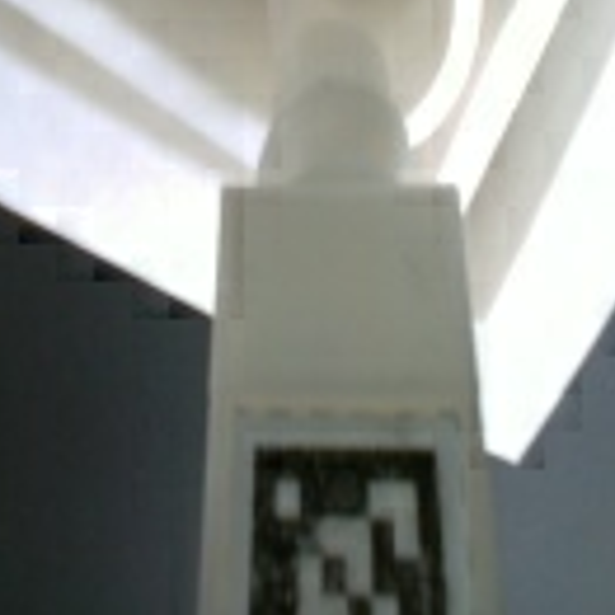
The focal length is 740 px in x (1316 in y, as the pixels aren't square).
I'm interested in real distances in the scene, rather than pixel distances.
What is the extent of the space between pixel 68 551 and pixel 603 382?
0.161 m

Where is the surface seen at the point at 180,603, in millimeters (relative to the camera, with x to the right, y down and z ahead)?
(-42, 55, 242)

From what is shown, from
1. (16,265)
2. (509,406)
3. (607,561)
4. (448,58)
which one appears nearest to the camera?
(448,58)

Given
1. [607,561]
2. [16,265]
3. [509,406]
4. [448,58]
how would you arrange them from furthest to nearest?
1. [607,561]
2. [16,265]
3. [509,406]
4. [448,58]

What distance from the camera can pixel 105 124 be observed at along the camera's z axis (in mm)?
129

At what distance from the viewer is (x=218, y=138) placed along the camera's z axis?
0.135 m

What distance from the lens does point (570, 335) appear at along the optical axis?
0.463ft

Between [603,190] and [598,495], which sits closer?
[603,190]

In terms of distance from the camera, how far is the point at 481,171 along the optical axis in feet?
0.457

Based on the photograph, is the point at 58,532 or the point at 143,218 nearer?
the point at 143,218

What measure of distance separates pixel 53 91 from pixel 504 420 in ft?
0.307

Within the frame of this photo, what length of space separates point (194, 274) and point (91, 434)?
8.4 cm

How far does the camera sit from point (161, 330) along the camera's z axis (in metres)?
0.191

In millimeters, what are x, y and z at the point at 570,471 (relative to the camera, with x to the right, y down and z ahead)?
(71, 25, 202)

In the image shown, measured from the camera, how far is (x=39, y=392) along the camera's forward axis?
0.669 ft

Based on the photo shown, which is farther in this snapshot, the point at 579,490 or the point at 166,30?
the point at 579,490

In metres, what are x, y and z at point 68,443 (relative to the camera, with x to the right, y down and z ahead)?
(-0.069, 0.022, 0.212)

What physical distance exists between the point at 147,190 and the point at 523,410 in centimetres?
7.8

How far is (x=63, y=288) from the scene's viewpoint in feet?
0.614

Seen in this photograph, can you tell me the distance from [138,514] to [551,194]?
14.2cm

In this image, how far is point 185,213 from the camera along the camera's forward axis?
0.134m

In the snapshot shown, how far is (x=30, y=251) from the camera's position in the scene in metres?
0.183
